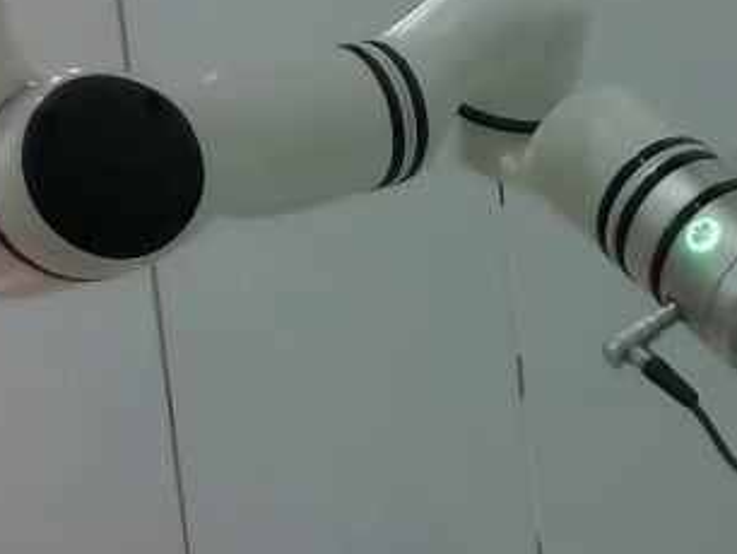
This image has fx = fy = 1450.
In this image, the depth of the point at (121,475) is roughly 5ft.
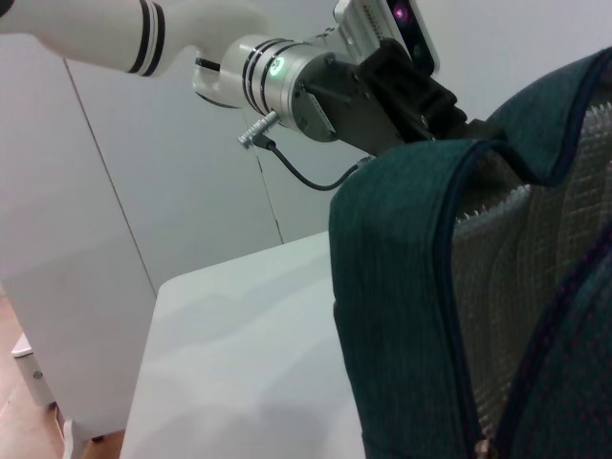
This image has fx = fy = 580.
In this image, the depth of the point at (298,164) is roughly 5ft.
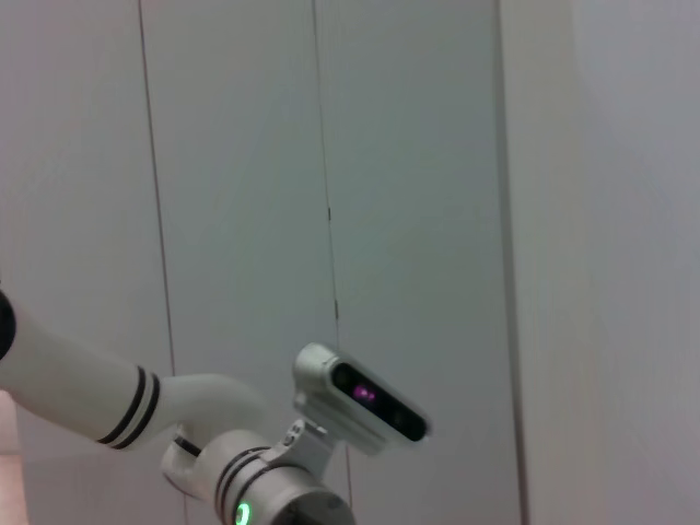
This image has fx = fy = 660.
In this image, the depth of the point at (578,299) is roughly 3ft.
